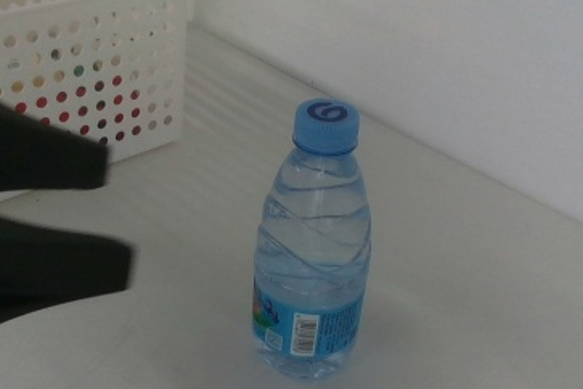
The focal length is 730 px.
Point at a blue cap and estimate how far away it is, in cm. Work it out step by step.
Position in the image: (325, 135)
Edges: (294, 123), (356, 130)
Span in pixels = √((356 - 294)² + (130 - 123)²) = 62 px
Actual span ≈ 3.0 cm
Depth = focal length · actual span / span in pixels = 730 · 3.0 / 62 = 35.3 cm
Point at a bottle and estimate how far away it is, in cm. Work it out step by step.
Position in the image: (313, 229)
Edges: (259, 231), (369, 246)
Span in pixels = √((369 - 259)² + (246 - 231)²) = 111 px
Actual span ≈ 5.9 cm
Depth = focal length · actual span / span in pixels = 730 · 5.9 / 111 = 38.8 cm
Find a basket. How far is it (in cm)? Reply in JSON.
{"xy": [71, 53], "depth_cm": 51.3}
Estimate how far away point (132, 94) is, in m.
0.574
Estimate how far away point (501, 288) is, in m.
0.510
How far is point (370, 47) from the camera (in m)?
0.678
